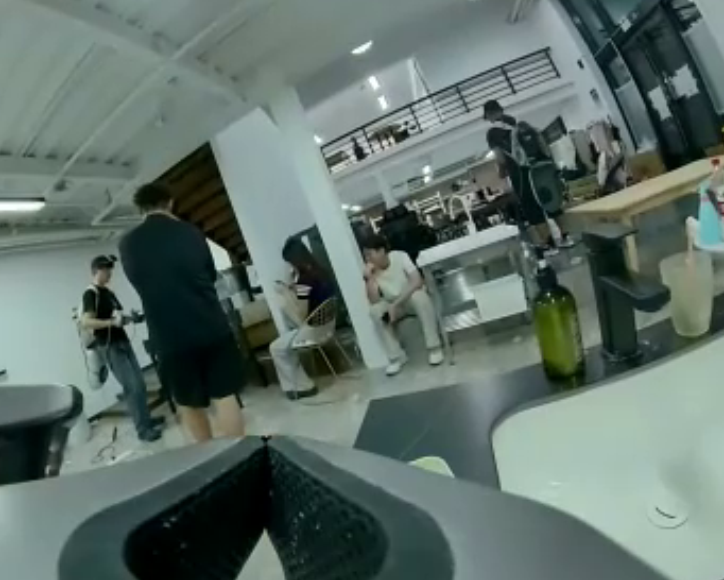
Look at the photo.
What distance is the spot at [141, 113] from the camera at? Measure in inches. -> 87.1in
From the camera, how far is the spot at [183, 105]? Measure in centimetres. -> 242.9cm
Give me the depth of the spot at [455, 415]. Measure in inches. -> 17.6in
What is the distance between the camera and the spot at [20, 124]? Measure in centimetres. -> 138.5cm
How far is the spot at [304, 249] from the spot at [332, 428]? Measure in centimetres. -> 123.7cm
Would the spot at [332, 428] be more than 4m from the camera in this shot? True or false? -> false
